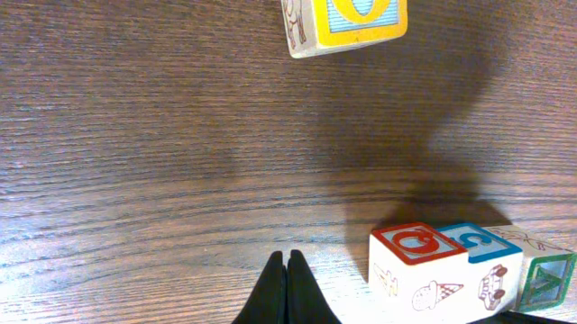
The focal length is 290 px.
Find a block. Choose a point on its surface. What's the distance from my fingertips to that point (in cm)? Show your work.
Where the fingertips would meet: at (286, 266), depth ≈ 9.5 cm
Block: at (331, 26), depth ≈ 8.3 cm
Ahead = object depth - fingertip depth = 8.3 - 9.5 = -1.2 cm
Right of the fingertips ≈ 1.3 cm
Down from the fingertips ≈ -7.3 cm
Distance = √(ahead² + right² + down²) = √((-1.2)² + 1.3² + (-7.3)²) = 7.5 cm
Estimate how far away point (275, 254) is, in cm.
9.1
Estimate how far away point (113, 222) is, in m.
0.108
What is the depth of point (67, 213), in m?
0.104
